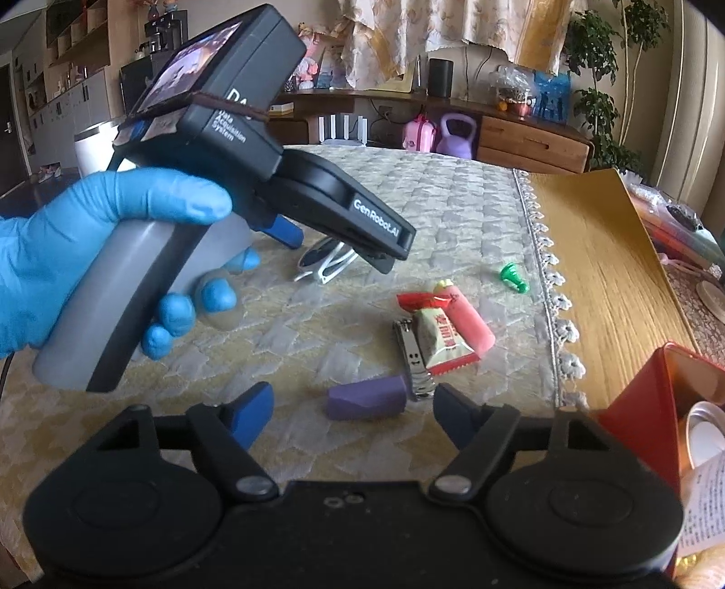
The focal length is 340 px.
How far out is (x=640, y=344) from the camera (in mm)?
204

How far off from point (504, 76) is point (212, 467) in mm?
1678

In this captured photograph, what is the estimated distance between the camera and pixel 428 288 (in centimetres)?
25.1

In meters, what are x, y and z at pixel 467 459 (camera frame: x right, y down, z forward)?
(0.024, 0.032, 0.064)

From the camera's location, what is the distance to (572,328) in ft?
0.70

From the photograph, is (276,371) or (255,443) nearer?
(255,443)

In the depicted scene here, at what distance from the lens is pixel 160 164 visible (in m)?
0.12

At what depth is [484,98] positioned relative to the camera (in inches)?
55.56

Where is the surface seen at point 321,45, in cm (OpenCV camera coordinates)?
(-19.3, -148.1, 146.9)

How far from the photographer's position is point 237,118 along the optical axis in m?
0.11

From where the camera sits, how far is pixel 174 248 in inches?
5.16

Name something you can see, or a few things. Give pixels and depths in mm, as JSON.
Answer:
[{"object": "open red box", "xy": [635, 408], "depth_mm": 121}, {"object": "red-and-cream wrapped sweet", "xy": [442, 338], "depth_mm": 189}, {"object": "silver metal nail clipper", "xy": [415, 363], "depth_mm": 188}, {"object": "sunglasses", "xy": [324, 263], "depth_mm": 244}, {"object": "bare yellow wood worktop", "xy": [603, 272], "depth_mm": 279}]

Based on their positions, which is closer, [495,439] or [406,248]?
[495,439]

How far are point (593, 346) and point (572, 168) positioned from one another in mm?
1397

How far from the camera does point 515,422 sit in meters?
0.08

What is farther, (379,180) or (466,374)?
(379,180)

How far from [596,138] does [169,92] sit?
1688 millimetres

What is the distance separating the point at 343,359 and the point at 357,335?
0.072 ft
